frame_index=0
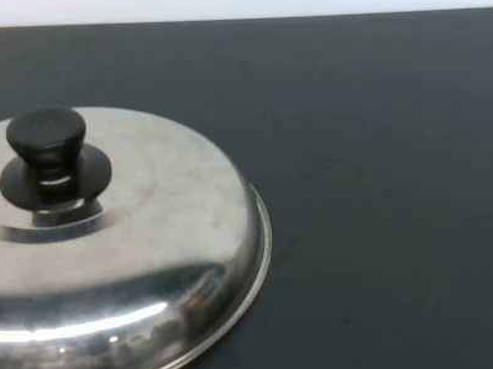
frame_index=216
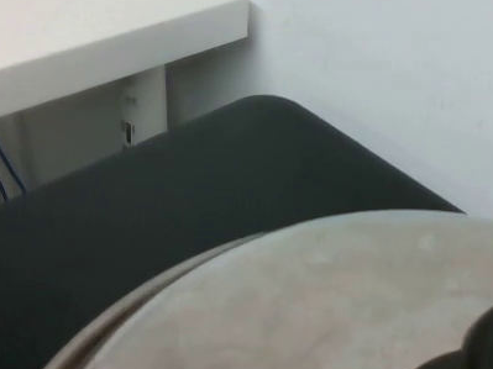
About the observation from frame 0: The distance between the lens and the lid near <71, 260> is 35.2 centimetres.
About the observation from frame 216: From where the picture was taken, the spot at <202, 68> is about 72.3 centimetres away.
